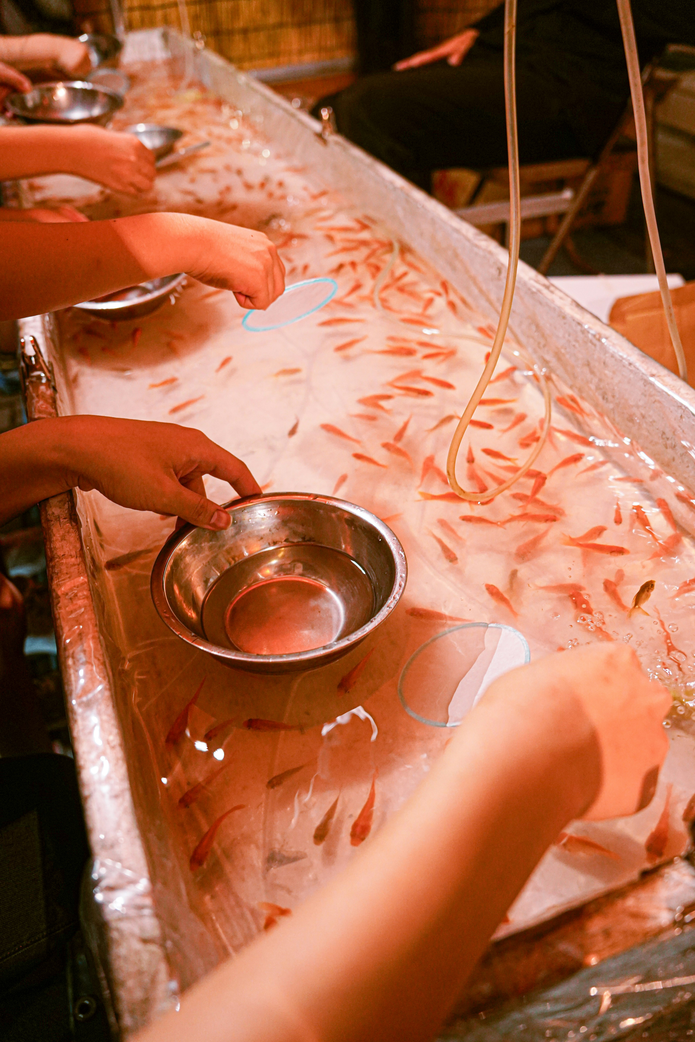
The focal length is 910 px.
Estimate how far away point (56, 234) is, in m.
0.66
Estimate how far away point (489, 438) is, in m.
0.75
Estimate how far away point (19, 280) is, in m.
0.65
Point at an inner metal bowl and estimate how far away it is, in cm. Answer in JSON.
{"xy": [279, 581], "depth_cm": 62.5}
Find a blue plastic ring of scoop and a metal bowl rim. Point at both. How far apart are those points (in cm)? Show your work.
Blue plastic ring of scoop: at (439, 639), depth ≈ 58.0 cm
Metal bowl rim: at (292, 654), depth ≈ 51.6 cm
Gap across the image ≈ 9.0 cm
Depth gap = 58.0 - 51.6 = 6.4 cm
Total distance = √(gap across the image² + depth gap²) = √(9.0² + 6.4²) = 11.0 cm
